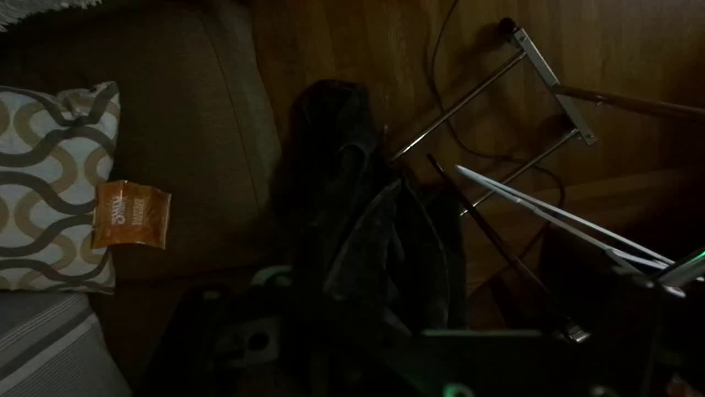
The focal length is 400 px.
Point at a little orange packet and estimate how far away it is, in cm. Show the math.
Position in the image: (133, 214)
Edge pixels: (129, 243), (134, 183)
Apparent span = √((134 − 129)² + (243 − 183)²) = 60 px
True span ≈ 12.4 cm
Distance = focal length × true span ÷ apparent span = 400 × 12.4 ÷ 60 = 82.7 cm
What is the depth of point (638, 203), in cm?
122.9
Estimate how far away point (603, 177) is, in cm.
121.7
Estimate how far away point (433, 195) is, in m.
1.259
